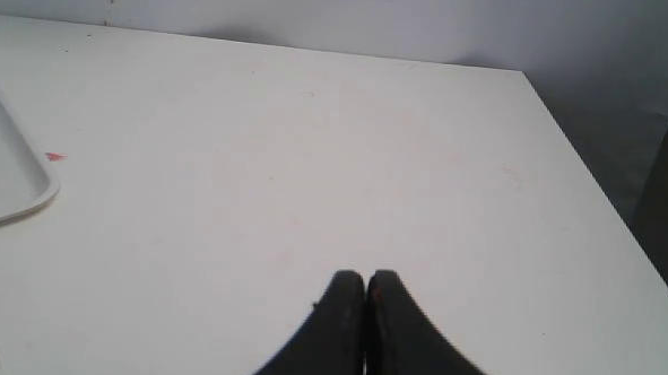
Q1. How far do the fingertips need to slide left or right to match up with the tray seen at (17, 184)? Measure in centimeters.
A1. 24.4 centimetres to the left

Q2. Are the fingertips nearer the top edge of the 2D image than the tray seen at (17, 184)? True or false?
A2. False

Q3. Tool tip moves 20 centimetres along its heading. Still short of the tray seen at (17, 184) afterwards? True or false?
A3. True

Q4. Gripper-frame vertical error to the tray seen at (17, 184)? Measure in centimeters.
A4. 7.0 centimetres down

